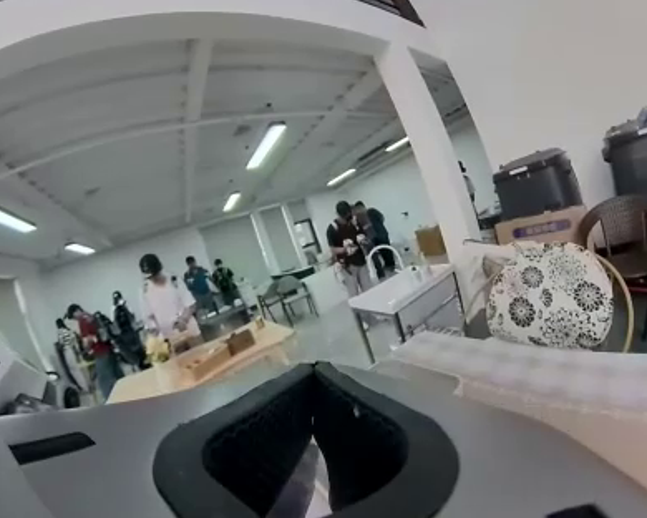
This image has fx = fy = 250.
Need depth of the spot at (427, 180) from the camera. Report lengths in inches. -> 73.8
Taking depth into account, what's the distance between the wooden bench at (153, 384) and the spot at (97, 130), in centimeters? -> 215.8
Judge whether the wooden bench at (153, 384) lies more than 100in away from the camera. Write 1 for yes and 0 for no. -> 0
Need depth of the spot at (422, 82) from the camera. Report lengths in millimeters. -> 1730
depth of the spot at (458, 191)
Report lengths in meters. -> 1.744
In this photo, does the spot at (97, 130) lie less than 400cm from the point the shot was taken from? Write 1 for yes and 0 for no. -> 1
